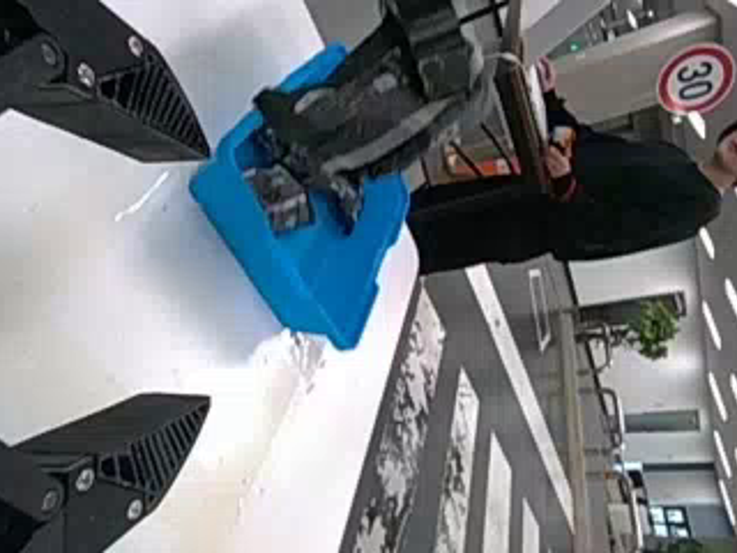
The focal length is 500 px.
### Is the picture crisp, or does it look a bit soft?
It looks a bit soft and grainy, with the white table washed out in places.

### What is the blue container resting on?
A white table

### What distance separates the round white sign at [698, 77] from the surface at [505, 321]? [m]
2.56 metres

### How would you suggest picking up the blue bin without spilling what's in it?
Grip its rim and keep it level

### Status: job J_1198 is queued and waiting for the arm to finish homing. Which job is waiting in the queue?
J_1198

